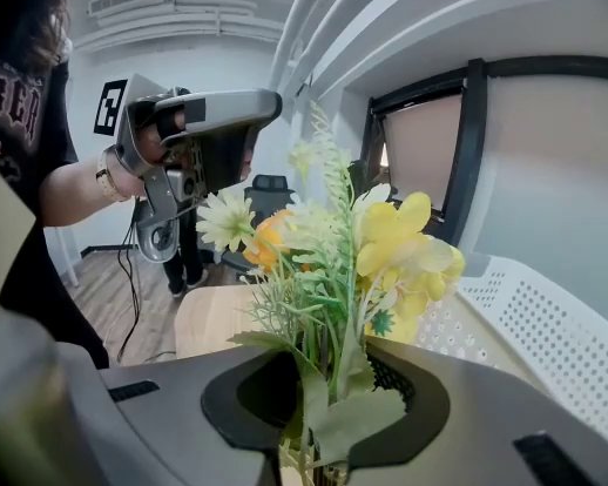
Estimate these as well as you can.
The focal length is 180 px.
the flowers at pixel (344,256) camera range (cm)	9.5
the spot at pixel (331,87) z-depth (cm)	137.5
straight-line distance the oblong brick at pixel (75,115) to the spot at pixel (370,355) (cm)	not in this picture
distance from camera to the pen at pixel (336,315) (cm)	not in frame
